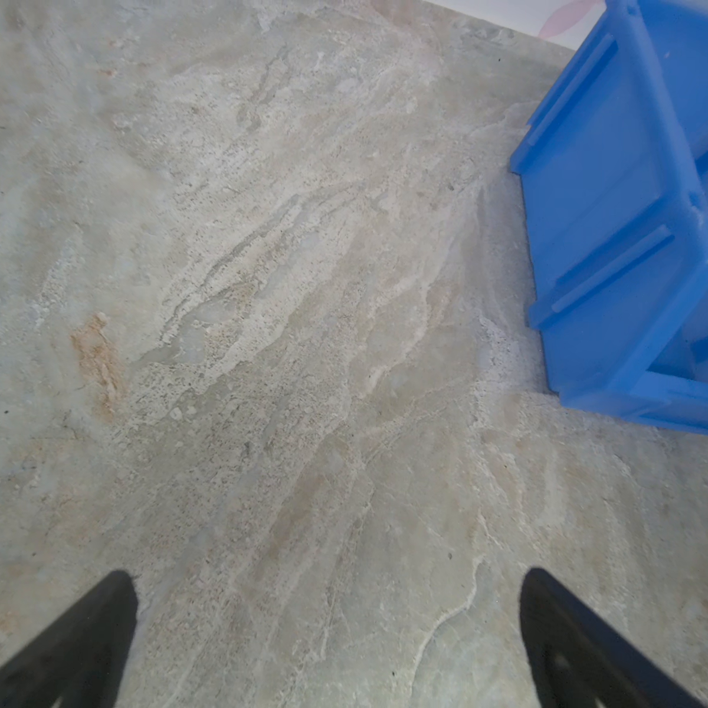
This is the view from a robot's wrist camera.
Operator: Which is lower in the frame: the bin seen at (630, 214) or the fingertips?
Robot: The fingertips
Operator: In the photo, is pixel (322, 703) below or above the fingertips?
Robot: Below
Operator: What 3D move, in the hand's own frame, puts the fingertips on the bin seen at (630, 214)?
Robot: Right: 15.5 centimetres, up: 6.0 centimetres, forward: 14.7 centimetres
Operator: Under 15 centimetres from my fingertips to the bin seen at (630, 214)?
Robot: No
